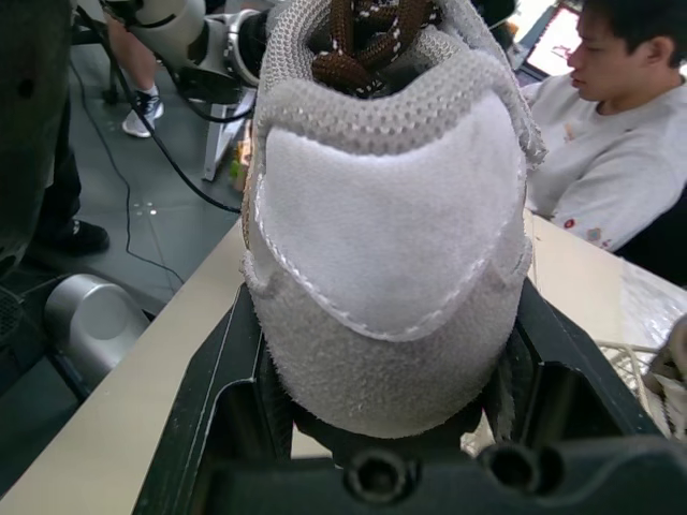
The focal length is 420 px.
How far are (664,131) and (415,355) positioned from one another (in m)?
0.94

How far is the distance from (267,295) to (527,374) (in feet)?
0.14

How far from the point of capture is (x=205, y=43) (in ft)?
1.22

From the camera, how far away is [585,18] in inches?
29.80

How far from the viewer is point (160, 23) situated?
0.34 metres

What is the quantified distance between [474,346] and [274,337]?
0.03 meters

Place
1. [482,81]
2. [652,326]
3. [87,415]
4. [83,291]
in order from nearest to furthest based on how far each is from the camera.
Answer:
[482,81] < [87,415] < [83,291] < [652,326]

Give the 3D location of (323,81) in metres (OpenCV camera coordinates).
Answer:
(-0.003, -0.029, 0.069)

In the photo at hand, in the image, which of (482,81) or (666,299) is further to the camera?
(666,299)

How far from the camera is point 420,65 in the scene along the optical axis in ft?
0.23

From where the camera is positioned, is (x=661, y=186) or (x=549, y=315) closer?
(x=549, y=315)

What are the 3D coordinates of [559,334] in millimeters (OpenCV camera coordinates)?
(36, 13, 68)

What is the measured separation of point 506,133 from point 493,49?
23 millimetres

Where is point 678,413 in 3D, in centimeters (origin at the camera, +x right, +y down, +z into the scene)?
(16.3, 7.7, 19.8)

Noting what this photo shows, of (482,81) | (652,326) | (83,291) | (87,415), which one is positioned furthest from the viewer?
(652,326)

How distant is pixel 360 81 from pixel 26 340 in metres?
0.50

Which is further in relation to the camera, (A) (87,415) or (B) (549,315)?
(A) (87,415)

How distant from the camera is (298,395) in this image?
0.07 metres

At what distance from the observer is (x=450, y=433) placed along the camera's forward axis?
2.98 inches

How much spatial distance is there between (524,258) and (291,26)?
0.178 ft

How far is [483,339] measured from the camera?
6.2 cm

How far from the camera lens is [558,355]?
0.06m

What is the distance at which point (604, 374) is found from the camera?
0.202 feet
